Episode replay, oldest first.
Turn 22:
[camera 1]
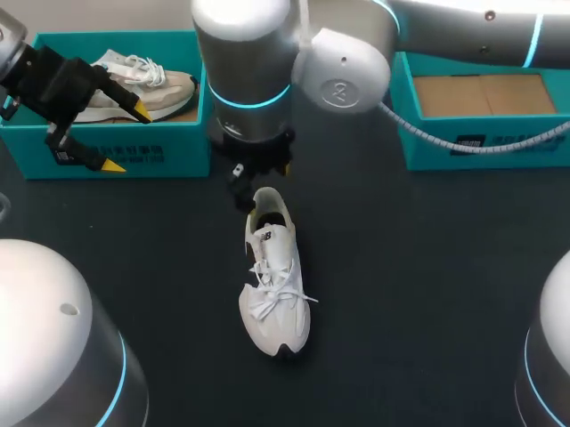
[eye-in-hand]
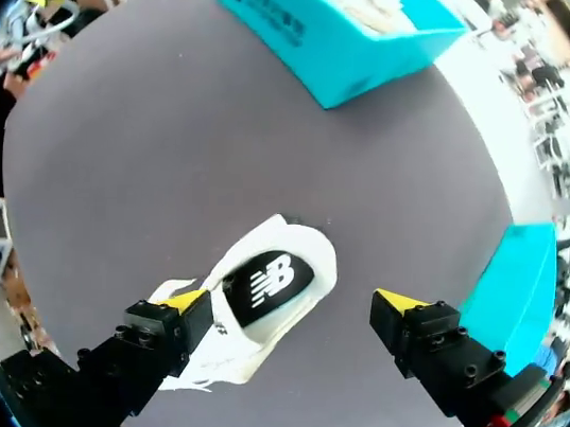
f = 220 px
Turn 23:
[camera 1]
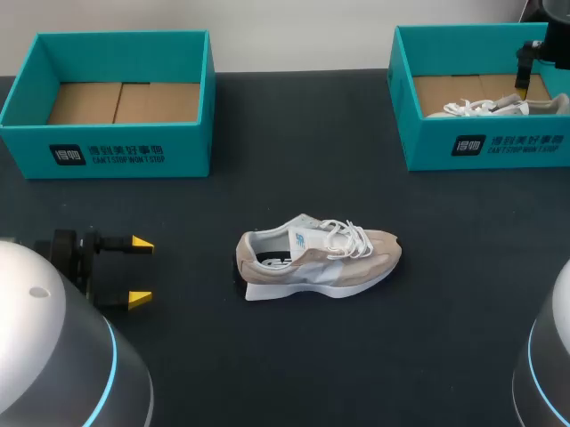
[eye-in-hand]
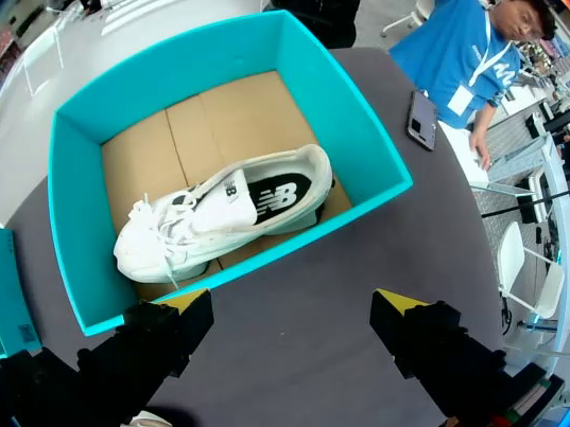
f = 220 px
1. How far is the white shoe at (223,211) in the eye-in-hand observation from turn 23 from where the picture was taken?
Approx. 20.2 centimeters
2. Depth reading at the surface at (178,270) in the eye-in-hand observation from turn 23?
Approx. 22.1 centimeters
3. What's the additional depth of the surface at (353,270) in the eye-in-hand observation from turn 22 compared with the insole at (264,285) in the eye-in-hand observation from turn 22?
Approx. 5.6 centimeters
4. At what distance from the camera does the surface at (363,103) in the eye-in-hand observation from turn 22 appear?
Approx. 28.5 centimeters
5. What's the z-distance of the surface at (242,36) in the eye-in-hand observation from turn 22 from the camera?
Approx. 26.9 centimeters
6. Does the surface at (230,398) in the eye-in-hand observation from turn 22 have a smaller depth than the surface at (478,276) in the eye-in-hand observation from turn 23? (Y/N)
Y
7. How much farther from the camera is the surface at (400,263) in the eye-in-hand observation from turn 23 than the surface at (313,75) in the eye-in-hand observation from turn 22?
8.4 centimeters
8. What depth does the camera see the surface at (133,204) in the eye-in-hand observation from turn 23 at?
Approx. 28.6 centimeters
